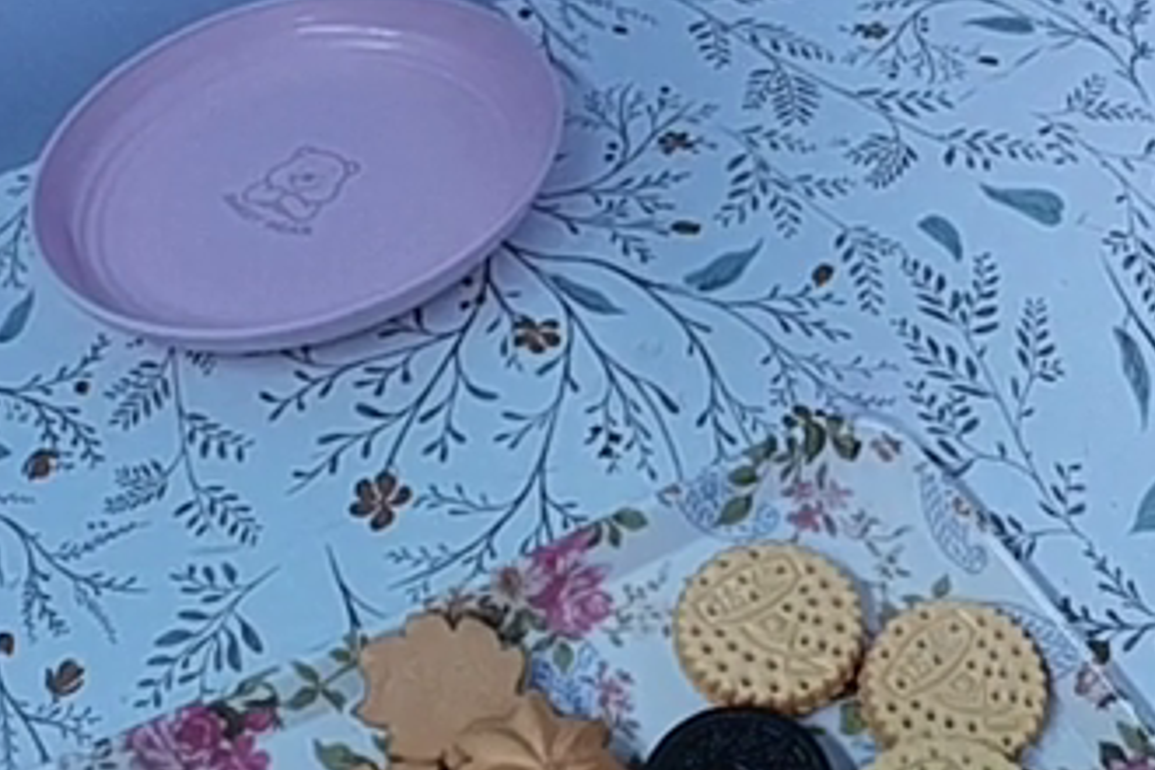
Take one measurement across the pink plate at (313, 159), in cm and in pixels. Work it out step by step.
Actual size ≈ 19.5 cm
Edge pixels: (44, 253), (559, 81)
Size in pixels = √((559 - 44)² + (253 - 81)²) = 543 px
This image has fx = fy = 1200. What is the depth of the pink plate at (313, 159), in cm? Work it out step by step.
Distance = focal length · actual size / size in pixels = 1200 · 19.5 / 543 = 43.1 cm
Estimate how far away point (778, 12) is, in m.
0.489
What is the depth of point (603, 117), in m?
0.450
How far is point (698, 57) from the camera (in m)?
0.472
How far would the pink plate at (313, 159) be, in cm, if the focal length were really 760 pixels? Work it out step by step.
Distance = focal length · actual size / size in pixels = 760 · 19.5 / 543 = 27.3 cm
